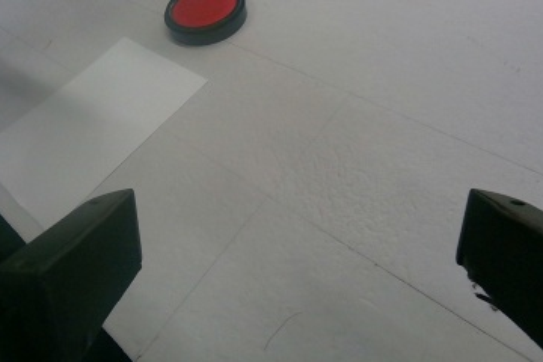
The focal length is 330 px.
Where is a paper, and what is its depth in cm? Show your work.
Location: (53, 154)
Opposite edges: (10, 192), (160, 55)
Span in the image = sqrt((160 - 10)^2 + (192 - 55)^2) = 203 px
True span ≈ 14.6 cm
Distance from the camera = focal length * true span / span in the image = 330 * 14.6 / 203 = 23.7 cm
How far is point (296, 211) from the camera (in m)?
0.184
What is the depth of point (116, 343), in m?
0.163
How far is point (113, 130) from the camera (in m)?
0.233
